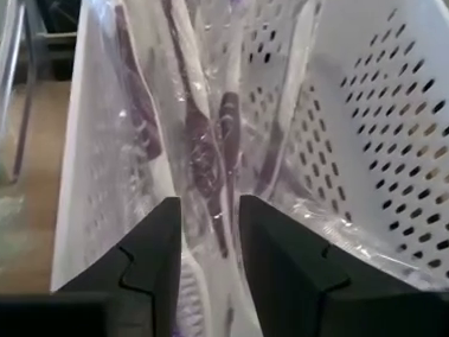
(1) How far is the white perforated basket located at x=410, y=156 from where the picture was taken? Round it.
Solution: 17 centimeters
(2) Could you tell me how far to the left or right the white perforated basket is from the fingers? Round it.
Solution: right: 9 centimeters
